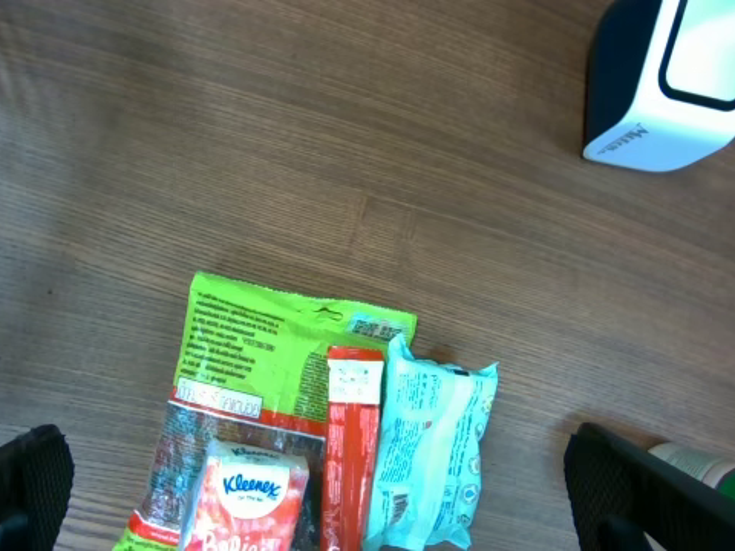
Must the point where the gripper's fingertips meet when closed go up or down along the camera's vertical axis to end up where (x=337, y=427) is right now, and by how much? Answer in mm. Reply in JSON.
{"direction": "down", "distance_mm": 52}

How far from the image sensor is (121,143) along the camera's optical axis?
0.29m

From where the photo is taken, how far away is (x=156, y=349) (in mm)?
282

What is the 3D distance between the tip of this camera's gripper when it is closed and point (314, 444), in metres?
0.20

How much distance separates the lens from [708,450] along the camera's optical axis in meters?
0.40

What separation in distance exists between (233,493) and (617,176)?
13.90 inches

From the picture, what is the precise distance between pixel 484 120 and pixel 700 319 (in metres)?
0.23

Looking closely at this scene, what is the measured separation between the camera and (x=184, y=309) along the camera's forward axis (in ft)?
0.95

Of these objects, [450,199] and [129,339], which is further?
[450,199]

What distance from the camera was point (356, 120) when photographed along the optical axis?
335 mm

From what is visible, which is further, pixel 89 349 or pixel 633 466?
pixel 89 349

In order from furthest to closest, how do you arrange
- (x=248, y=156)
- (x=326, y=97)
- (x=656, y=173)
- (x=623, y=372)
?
(x=656, y=173), (x=623, y=372), (x=326, y=97), (x=248, y=156)

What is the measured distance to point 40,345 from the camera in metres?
0.26

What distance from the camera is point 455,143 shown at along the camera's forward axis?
357mm

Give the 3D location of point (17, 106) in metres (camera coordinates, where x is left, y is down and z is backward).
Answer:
(0.204, -0.099, -0.270)

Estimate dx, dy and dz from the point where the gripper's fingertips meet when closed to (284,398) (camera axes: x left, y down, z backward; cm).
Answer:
(3.8, 3.6, -18.5)

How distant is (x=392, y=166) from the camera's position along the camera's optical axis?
1.116ft

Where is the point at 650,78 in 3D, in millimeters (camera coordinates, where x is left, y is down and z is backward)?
(-177, -124, -328)

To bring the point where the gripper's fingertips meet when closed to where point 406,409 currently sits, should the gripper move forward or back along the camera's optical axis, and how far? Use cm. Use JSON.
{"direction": "forward", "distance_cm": 19.5}

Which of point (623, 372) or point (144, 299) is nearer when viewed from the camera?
point (144, 299)

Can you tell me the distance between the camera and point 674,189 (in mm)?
414

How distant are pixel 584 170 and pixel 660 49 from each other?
91 mm

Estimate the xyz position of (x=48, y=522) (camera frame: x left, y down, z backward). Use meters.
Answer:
(0.057, 0.044, -0.083)

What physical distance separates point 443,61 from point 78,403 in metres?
0.33

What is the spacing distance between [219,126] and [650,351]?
35.1 centimetres

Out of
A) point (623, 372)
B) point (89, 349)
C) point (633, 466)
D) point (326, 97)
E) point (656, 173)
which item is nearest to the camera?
point (633, 466)

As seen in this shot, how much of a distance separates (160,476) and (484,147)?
0.30 meters
